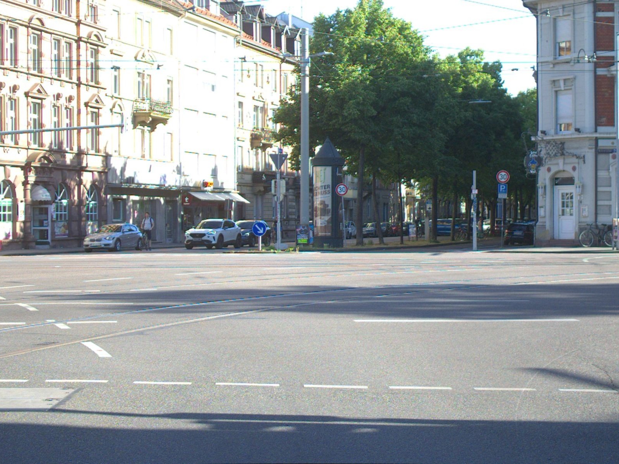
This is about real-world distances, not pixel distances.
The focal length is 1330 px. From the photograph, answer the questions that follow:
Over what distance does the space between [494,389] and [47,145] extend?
195 ft

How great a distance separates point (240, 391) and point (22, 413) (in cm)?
200

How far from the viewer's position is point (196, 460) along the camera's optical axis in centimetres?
785

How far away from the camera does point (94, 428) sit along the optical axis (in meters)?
8.71

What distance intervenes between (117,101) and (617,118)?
30.8m

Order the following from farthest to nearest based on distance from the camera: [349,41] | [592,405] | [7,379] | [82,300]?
1. [349,41]
2. [82,300]
3. [7,379]
4. [592,405]

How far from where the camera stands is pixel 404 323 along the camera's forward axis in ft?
55.1

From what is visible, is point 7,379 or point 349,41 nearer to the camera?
point 7,379

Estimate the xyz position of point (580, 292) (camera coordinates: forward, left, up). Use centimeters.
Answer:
(2237, -457, -102)

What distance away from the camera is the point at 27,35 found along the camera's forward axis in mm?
66983

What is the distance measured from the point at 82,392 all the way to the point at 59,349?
3.17 m

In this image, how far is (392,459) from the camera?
8.00 m

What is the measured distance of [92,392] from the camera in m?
10.3

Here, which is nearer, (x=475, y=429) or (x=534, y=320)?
(x=475, y=429)

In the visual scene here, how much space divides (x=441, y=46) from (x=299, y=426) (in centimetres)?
6347

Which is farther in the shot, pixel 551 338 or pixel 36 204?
pixel 36 204

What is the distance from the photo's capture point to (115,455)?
8.03 metres

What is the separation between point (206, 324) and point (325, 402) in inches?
252

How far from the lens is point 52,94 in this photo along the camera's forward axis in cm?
6898

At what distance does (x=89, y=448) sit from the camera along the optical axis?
8.11 m

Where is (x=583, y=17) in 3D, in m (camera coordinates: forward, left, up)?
(58.40, -12.05, 9.40)

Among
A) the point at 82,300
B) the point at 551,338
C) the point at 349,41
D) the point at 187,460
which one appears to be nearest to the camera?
the point at 187,460

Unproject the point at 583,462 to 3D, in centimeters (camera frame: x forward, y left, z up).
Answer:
(809, -167, -139)
